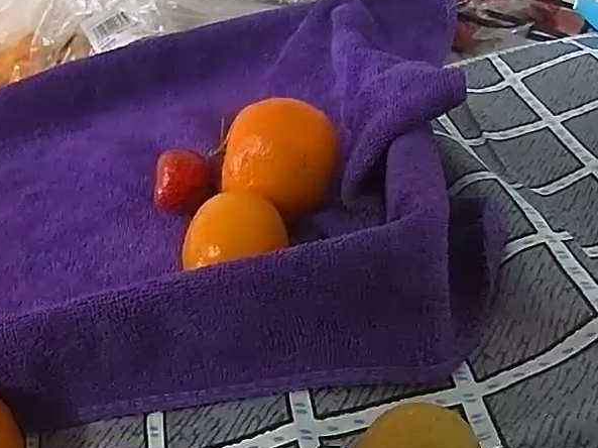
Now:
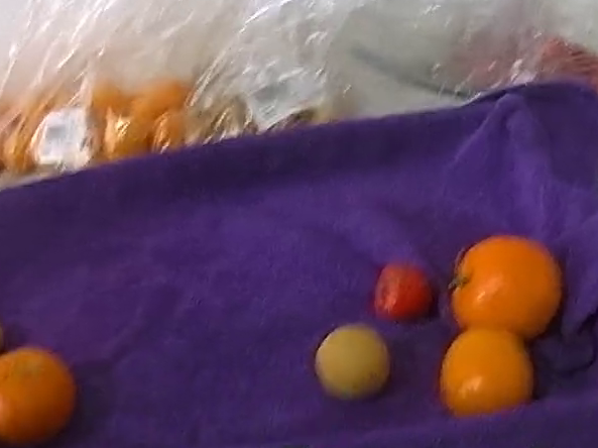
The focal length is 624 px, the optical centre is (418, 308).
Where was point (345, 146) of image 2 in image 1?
[167, 59]
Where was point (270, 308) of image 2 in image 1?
[64, 218]
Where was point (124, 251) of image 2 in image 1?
out of view
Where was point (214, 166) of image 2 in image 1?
[44, 96]
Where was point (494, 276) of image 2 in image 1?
[251, 138]
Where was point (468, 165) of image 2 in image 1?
[289, 62]
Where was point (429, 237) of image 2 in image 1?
hidden
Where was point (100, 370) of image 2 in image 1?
out of view
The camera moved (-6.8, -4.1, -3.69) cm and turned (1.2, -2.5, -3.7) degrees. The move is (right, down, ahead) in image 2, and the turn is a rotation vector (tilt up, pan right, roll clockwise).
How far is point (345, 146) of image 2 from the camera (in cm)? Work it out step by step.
In image 1: (167, 59)
Lens distortion: too large to triangulate
Depth ≈ 32.6 cm
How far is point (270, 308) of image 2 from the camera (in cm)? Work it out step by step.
In image 1: (64, 218)
Lens distortion: too large to triangulate
Depth ≈ 26.8 cm
